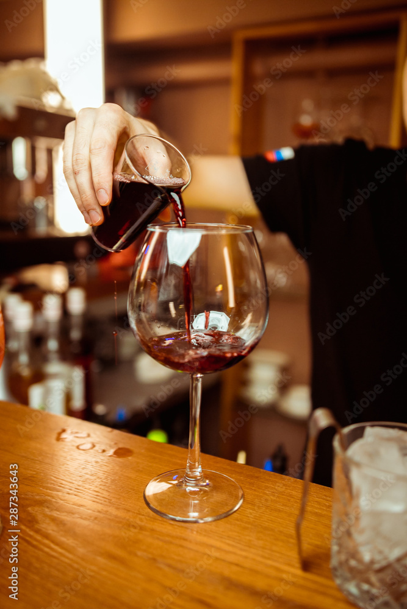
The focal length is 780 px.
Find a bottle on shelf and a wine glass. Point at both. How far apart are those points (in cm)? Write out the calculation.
Bottle on shelf: at (79, 354), depth ≈ 170.6 cm
Wine glass: at (198, 337), depth ≈ 60.1 cm
Gap across the image ≈ 28.3 cm
Depth gap = 170.6 − 60.1 = 110.5 cm
Total distance = √(gap across the image² + depth gap²) = √(28.3² + 110.5²) = 114.1 cm
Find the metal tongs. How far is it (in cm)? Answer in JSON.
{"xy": [313, 433], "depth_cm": 47.2}
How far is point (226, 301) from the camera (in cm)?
59.3
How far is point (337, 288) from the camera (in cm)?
109.3
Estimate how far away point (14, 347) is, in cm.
159.5
